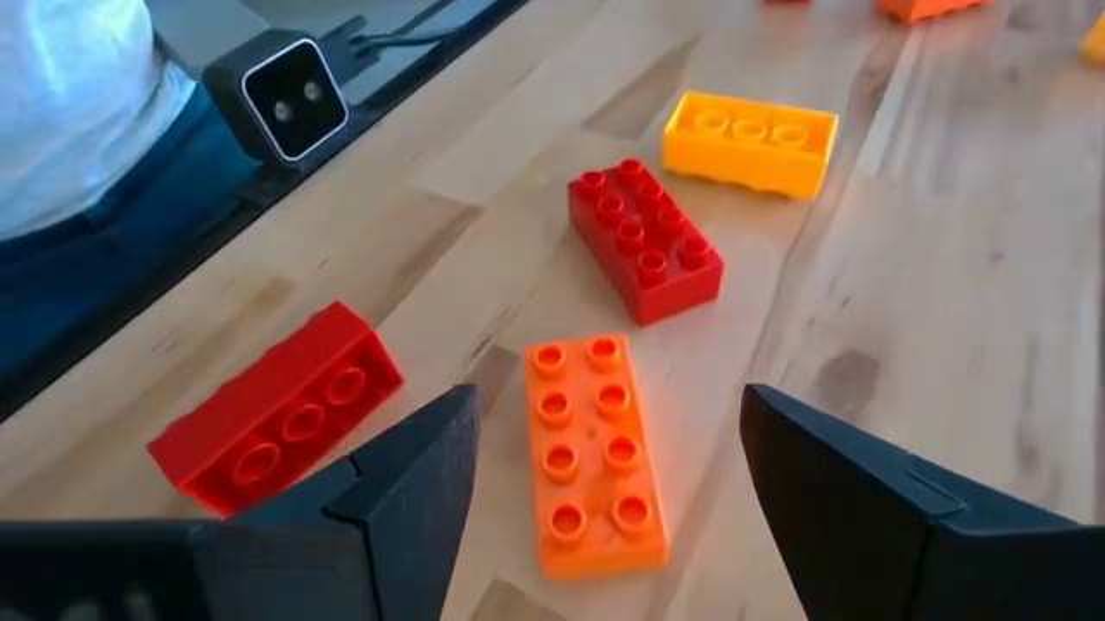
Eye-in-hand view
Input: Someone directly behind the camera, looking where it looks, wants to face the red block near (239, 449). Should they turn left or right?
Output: Left.
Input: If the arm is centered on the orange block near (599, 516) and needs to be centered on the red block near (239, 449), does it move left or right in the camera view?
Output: Left.
